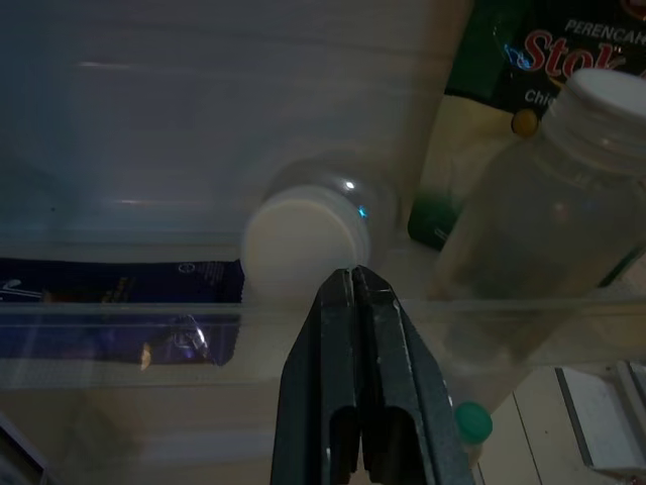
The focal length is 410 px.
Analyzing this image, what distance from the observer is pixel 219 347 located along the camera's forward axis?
0.147 meters

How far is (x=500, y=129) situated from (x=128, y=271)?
0.194 m

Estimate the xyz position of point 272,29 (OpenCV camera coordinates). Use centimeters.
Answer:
(-2.3, -9.5, 18.5)

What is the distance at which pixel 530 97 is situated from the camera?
7.45 inches

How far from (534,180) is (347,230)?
2.94 inches

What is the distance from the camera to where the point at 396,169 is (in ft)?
0.779

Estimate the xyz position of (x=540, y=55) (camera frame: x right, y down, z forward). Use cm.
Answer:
(9.6, -8.1, 18.0)

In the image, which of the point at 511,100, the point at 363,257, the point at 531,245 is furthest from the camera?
the point at 511,100

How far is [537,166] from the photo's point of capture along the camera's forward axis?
0.452 feet

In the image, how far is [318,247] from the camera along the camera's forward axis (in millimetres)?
113

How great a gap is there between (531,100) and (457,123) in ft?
0.114

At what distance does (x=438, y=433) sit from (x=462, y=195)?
187mm

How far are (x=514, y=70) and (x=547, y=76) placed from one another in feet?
0.049

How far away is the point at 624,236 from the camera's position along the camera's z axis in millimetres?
139

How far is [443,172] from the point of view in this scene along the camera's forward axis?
0.226 metres

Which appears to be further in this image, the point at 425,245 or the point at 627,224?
the point at 425,245

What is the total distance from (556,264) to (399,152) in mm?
109

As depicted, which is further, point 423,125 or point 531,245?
point 423,125

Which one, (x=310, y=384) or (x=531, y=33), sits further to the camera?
(x=531, y=33)

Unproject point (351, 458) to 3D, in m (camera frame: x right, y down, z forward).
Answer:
(0.005, 0.037, 0.069)

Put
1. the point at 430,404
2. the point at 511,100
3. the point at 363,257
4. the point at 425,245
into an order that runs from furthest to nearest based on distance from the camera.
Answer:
1. the point at 425,245
2. the point at 511,100
3. the point at 363,257
4. the point at 430,404

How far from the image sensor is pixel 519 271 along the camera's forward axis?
0.520 feet

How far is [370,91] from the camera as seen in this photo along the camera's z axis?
20.8 centimetres
